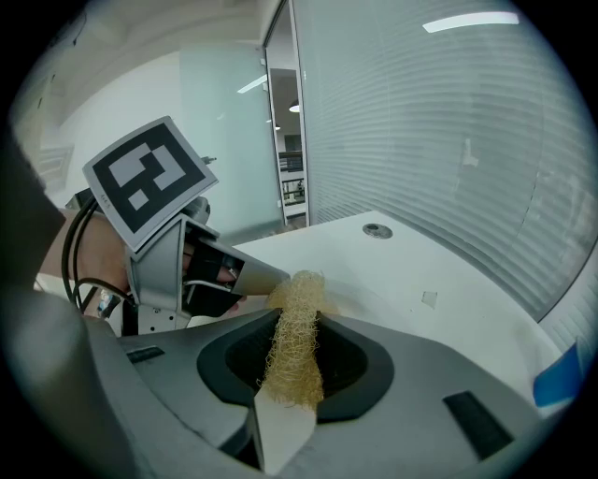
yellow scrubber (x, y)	(294, 355)
